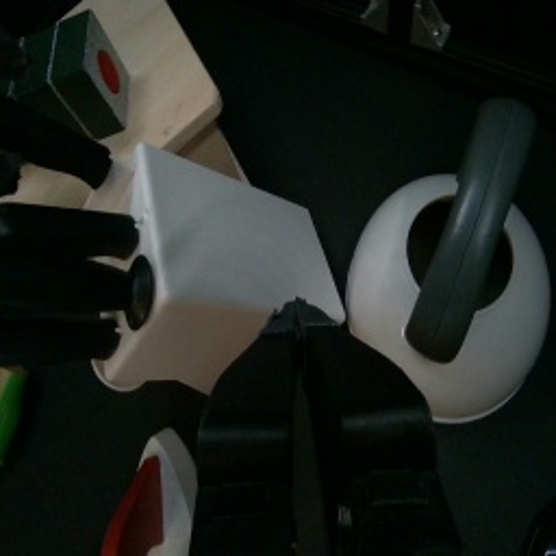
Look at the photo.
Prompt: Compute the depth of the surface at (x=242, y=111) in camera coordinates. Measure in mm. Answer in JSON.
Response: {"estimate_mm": 345}

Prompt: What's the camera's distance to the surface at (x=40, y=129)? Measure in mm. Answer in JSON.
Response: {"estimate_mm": 138}

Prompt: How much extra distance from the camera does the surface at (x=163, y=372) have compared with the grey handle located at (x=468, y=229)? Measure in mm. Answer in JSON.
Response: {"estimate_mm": 50}

